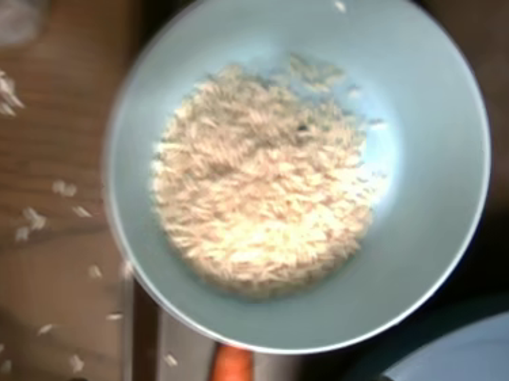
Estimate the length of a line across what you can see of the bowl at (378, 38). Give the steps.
True size ≈ 11.9 cm
Edges: (105, 176), (487, 176)
Size in pixels = 487 − 105 = 382 px
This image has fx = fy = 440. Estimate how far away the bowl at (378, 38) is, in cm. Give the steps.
Depth = focal length × true size / size in pixels = 440 × 11.9 / 382 = 13.7 cm
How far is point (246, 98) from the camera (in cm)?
16.5
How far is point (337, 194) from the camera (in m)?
0.175
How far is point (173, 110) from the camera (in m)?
0.160
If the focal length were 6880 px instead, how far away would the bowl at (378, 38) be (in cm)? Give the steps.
Depth = focal length × true size / size in pixels = 6880 × 11.9 / 382 = 214.3 cm
